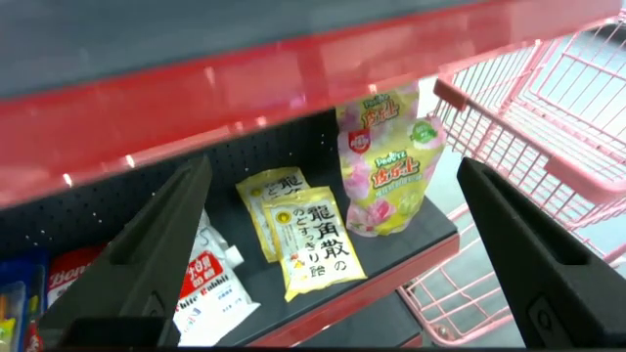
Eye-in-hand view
How much farther from the camera is the spot at pixel x=282, y=174 than the spot at pixel x=161, y=130, in inches? Roughly is fine. Reply in plain English. Answer: The front-to-back separation from the spot at pixel x=161, y=130 back to the spot at pixel x=282, y=174 is 20 in.
